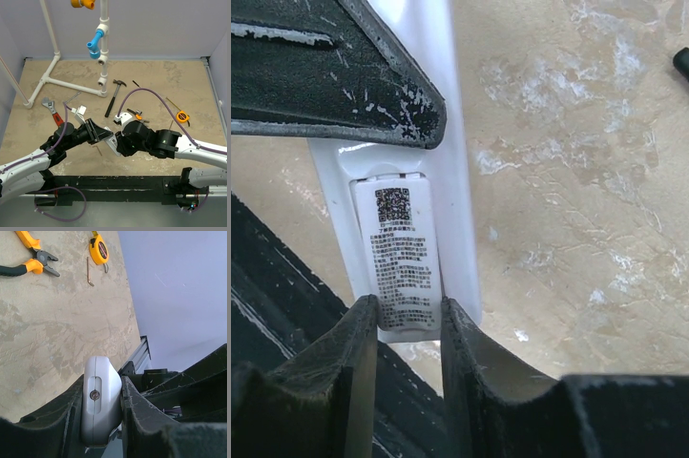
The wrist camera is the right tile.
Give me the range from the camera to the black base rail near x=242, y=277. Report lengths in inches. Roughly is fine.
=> 12 in.
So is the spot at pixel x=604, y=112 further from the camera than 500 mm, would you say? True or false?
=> False.
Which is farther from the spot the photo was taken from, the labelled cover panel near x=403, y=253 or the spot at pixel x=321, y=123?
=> The labelled cover panel near x=403, y=253.
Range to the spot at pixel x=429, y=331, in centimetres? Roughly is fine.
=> 15 cm.
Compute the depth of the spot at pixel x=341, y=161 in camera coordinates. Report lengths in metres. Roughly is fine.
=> 0.12 m.
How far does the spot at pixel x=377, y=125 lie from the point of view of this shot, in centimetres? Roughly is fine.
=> 11 cm.
